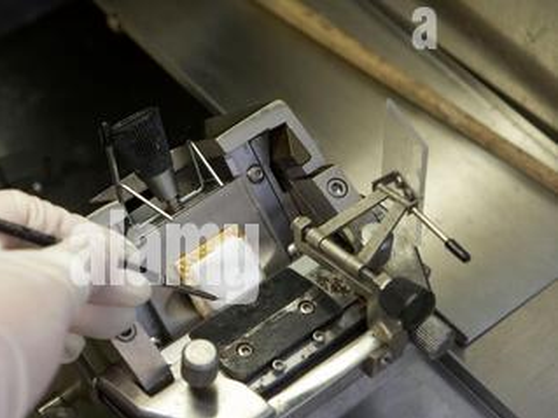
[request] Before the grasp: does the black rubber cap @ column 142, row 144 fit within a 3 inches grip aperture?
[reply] Yes
